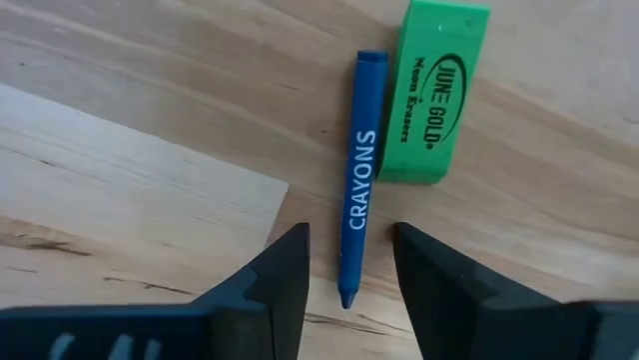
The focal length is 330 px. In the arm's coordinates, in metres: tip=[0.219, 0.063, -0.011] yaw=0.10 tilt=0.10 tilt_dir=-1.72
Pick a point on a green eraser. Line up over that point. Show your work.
Green eraser: at (431, 91)
Where the gripper would land: (357, 236)
Error right in the picture ≈ 0.016 m
Error up in the picture ≈ 0.050 m
Picture right, in the arm's axes = (cos(yaw), sin(yaw)) = (cos(0.10), sin(0.10)) = (0.995, 0.100)
Picture up, in the arm's axes = (-sin(yaw), cos(yaw)) = (-0.100, 0.995)
Move = error right × picture right + error up × picture up = 0.016 × (0.995, 0.100) + 0.050 × (-0.100, 0.995) = (0.011, 0.051) m
Goal = tip + move = (0.219, 0.063) + (0.011, 0.051) = (0.230, 0.114) m
Distance to move = √(0.011² + 0.051²) = 0.052 m
Lined up before moving (within 0.02 m)? 0.052 ≥ 0.02, so no
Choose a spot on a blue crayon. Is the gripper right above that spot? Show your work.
Blue crayon: at (358, 174)
Where the gripper would land: (357, 236)
Error right in the picture ≈ -0.001 m
Error up in the picture ≈ 0.026 m
Picture right, in the arm's axes = (cos(yaw), sin(yaw)) = (cos(0.10), sin(0.10)) = (0.995, 0.100)
Picture up, in the arm's axes = (-sin(yaw), cos(yaw)) = (-0.100, 0.995)
Move = error right × picture right + error up × picture up = -0.001 × (0.995, 0.100) + 0.026 × (-0.100, 0.995) = (-0.004, 0.026) m
Goal = tip + move = (0.219, 0.063) + (-0.004, 0.026) = (0.215, 0.089) m
Distance to move = √((-0.004)² + 0.026²) = 0.026 m
Lined up (within 0.02 m)? 0.026 ≥ 0.02, so no
